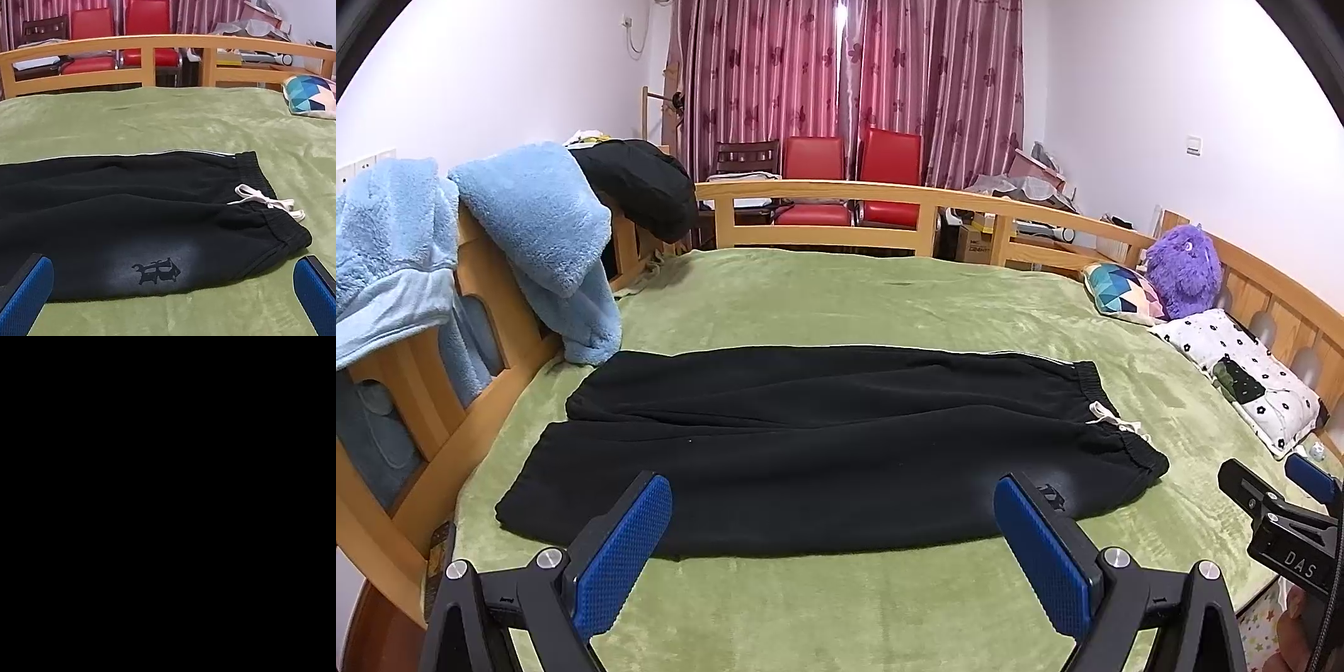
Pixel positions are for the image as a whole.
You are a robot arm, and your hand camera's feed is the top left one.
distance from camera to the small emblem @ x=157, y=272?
0.404 m.
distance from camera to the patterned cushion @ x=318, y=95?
1.044 m.
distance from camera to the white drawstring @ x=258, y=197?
0.536 m.
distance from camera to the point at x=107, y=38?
1.087 m.
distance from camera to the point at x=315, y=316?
0.083 m.
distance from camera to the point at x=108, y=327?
0.331 m.
